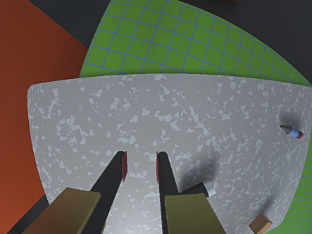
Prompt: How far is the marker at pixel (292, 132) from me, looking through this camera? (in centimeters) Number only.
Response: 19.6

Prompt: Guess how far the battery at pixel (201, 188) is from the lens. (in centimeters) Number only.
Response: 19.0

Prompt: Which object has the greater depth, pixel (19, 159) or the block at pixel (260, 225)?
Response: pixel (19, 159)

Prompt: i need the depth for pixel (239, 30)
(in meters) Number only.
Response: 0.187

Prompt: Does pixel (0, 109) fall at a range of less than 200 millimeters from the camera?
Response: No

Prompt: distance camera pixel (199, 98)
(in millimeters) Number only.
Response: 194

